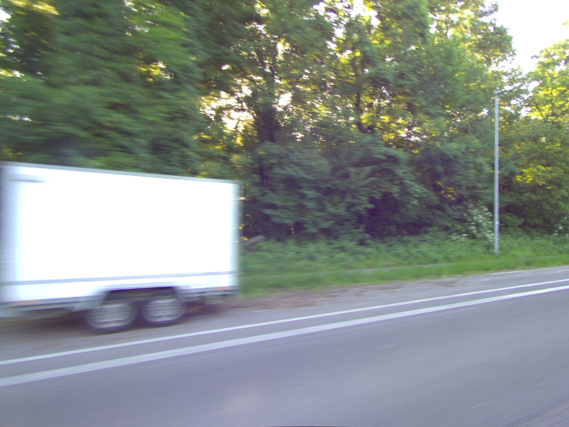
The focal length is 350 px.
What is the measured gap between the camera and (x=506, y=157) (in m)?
22.0

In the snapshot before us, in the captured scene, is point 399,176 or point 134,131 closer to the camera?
point 134,131

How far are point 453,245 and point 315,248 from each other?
25.7 feet

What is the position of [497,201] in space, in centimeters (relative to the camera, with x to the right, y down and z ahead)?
(1370, -76, 2161)

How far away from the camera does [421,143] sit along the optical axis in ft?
57.5

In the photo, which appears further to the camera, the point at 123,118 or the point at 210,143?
the point at 210,143

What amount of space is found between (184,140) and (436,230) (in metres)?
13.4

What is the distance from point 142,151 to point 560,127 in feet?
82.6

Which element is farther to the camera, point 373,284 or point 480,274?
point 480,274

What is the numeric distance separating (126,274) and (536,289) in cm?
834

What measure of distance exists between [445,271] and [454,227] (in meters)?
10.2

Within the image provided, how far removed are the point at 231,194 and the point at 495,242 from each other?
1826 cm

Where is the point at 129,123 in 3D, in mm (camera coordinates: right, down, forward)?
(-4266, -2405, 10090)

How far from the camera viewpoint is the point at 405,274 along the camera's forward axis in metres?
10.3

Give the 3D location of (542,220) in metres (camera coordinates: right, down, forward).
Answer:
(18.33, 0.45, 23.63)

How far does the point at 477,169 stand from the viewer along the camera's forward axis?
58.0 feet

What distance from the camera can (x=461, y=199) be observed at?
20992 mm

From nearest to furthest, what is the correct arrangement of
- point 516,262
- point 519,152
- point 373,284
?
point 373,284 → point 516,262 → point 519,152

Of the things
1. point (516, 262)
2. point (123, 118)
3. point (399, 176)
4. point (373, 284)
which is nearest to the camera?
point (373, 284)

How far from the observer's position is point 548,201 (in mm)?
21850

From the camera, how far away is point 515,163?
22354mm

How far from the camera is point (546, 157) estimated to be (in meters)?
21.9

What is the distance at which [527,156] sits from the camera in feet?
72.9
